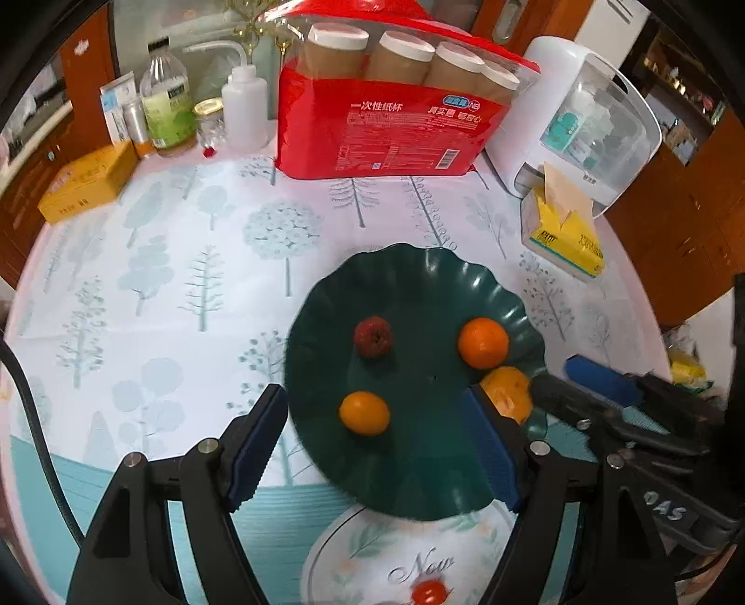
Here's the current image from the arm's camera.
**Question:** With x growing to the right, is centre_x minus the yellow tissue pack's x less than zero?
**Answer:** Yes.

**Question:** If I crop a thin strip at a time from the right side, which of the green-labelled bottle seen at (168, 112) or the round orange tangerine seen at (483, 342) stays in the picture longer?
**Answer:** The green-labelled bottle.

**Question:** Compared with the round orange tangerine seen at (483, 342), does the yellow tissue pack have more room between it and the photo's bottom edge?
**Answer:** Yes.

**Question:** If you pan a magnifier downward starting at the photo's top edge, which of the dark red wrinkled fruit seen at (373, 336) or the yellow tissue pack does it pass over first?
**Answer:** The yellow tissue pack.

